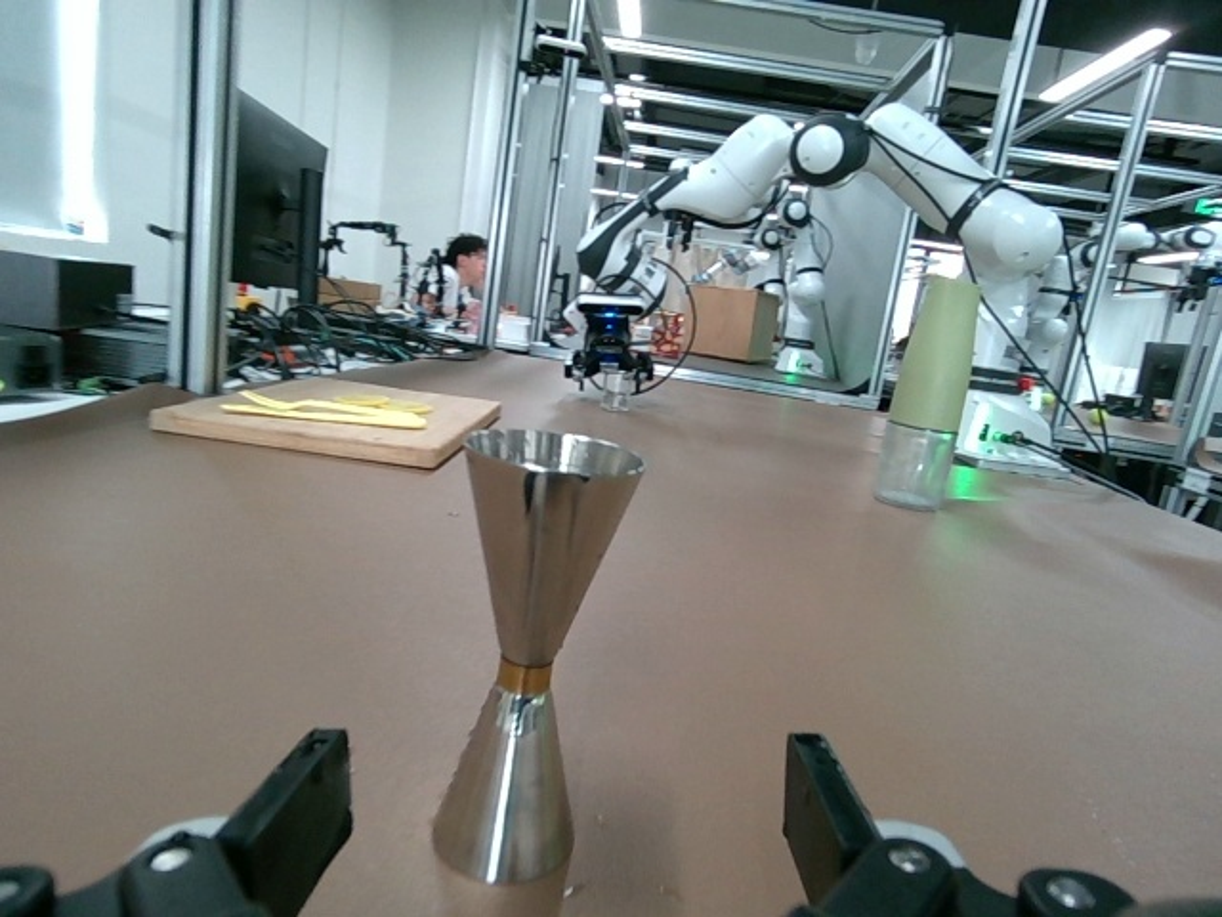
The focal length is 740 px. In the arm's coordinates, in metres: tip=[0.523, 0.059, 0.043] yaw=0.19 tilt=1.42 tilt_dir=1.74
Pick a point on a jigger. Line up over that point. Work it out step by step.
Jigger: pixel (554, 491)
Going straight down, the gripper lands: below the picture
Gap right in the picture ≈ -0.011 m
Gap up in the picture ≈ 0.022 m
Picture right, in the arm's axes = (cos(yaw), sin(yaw)) = (cos(0.19), sin(0.19)) = (0.982, 0.189)
Picture up, in the arm's axes = (-sin(yaw), cos(yaw)) = (-0.189, 0.982)
Move = gap right * picture right + gap up * picture up = -0.011 * (0.982, 0.189) + 0.022 * (-0.189, 0.982) = (-0.015, 0.020) m
Target = tip + move = (0.523, 0.059) + (-0.015, 0.020) = (0.508, 0.079) m
Distance to move = sqrt((-0.015)^2 + 0.020^2) = 0.025 m
Lined up before the move (within 0.02 m)? 0.025 >= 0.02, so no
